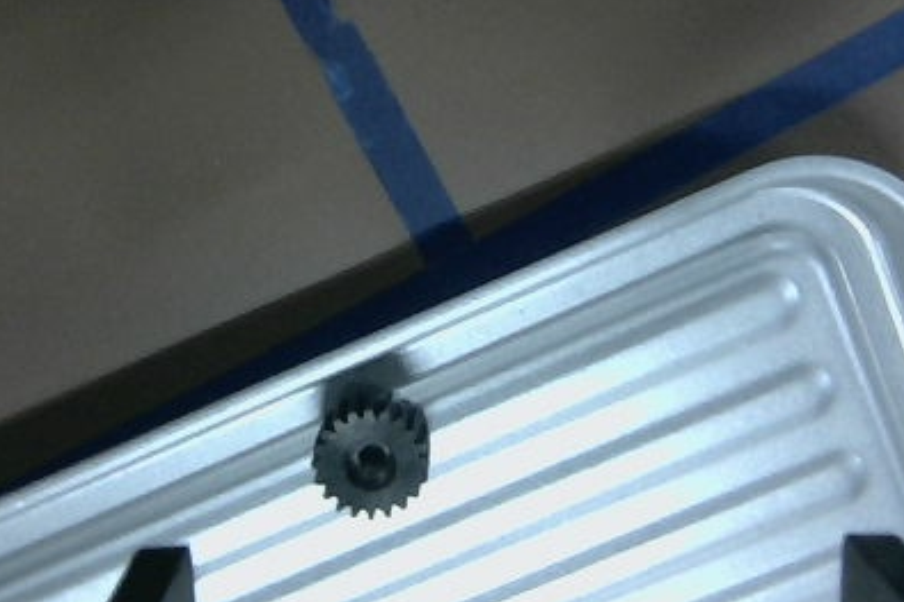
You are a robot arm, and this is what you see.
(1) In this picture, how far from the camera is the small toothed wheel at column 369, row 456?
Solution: 19.8 cm.
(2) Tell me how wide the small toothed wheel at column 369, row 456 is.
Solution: 2.0 cm.
